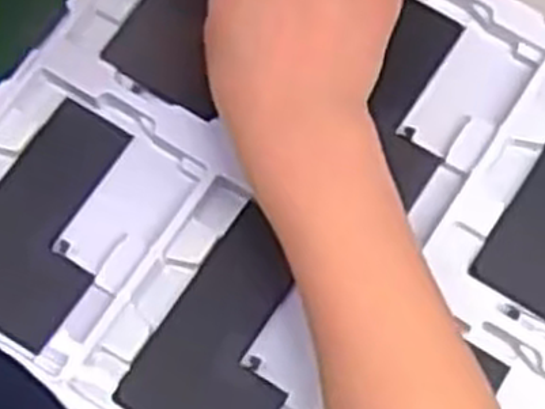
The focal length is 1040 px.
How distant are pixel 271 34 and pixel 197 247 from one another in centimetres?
10.4

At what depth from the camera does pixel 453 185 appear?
0.480 meters

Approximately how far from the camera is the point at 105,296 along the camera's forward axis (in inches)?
18.48

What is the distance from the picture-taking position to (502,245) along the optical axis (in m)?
0.467

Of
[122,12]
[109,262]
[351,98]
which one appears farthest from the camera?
[122,12]

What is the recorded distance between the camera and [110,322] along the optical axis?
0.465 meters

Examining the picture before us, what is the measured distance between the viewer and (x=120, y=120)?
1.648ft

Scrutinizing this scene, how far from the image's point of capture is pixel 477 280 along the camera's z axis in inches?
18.20

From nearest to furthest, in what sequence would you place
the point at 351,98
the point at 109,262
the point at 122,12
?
the point at 351,98 < the point at 109,262 < the point at 122,12

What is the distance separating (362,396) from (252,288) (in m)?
0.107

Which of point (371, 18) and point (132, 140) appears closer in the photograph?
point (371, 18)

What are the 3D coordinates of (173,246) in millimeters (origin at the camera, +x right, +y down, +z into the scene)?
(-45, 19, 475)

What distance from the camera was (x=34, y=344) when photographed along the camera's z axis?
1.519ft

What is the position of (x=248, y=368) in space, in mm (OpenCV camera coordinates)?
(-11, 72, 454)

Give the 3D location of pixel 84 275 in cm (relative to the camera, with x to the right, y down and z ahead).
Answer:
(-8.5, 3.2, 47.4)

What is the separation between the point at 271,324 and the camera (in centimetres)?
45.7

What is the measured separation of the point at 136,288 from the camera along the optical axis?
470 millimetres

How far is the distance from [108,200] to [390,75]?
0.486 ft

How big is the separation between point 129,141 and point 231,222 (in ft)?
0.211

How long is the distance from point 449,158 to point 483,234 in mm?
39

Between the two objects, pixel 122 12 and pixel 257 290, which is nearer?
pixel 257 290

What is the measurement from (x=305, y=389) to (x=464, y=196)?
4.52 inches
